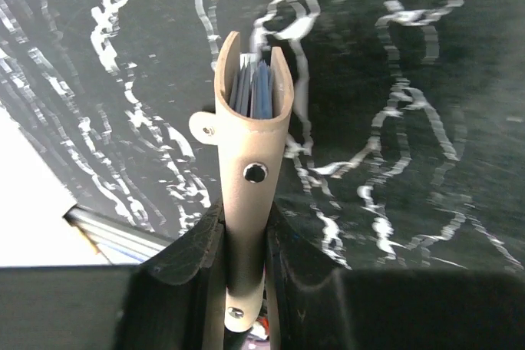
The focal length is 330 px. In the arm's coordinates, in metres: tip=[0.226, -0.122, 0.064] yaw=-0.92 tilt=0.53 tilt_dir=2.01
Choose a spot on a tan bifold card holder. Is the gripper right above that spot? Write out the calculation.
Tan bifold card holder: pixel (249, 139)
Going straight down, the gripper lands at: (292, 146)
Gap right in the picture ≈ 0.015 m (as if seen from straight overhead; perspective puts the point's pixel left of the landing spot)
Gap up in the picture ≈ 0.063 m
Picture right, in the arm's axes = (cos(yaw), sin(yaw)) = (cos(-0.92), sin(-0.92)) = (0.606, -0.796)
Picture up, in the arm's axes = (-sin(yaw), cos(yaw)) = (0.796, 0.606)
Move = gap right × picture right + gap up × picture up = 0.015 × (0.606, -0.796) + 0.063 × (0.796, 0.606) = (0.059, 0.026) m
New position = tip + move = (0.226, -0.122) + (0.059, 0.026) = (0.285, -0.096) m
Distance to move = √(0.059² + 0.026²) = 0.064 m
Lined up (within 0.02 m)? 0.064 ≥ 0.02, so no
